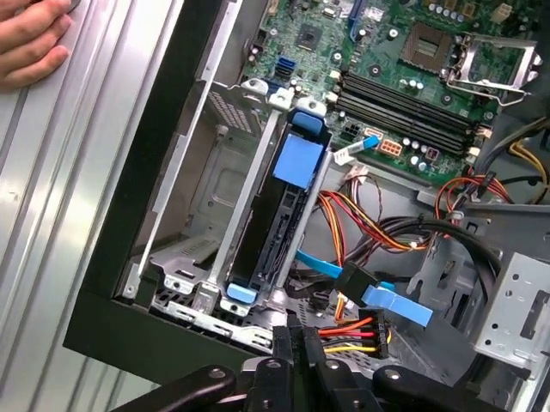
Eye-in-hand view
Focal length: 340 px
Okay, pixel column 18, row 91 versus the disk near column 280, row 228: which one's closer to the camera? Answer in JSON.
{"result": "disk near column 280, row 228"}
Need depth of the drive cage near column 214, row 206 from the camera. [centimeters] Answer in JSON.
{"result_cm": 35.0}
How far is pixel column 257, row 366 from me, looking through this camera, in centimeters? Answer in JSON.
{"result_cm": 10.7}
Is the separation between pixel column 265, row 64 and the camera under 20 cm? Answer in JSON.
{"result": false}
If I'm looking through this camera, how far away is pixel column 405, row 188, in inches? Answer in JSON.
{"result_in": 13.5}
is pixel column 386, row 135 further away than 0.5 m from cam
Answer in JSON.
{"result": false}
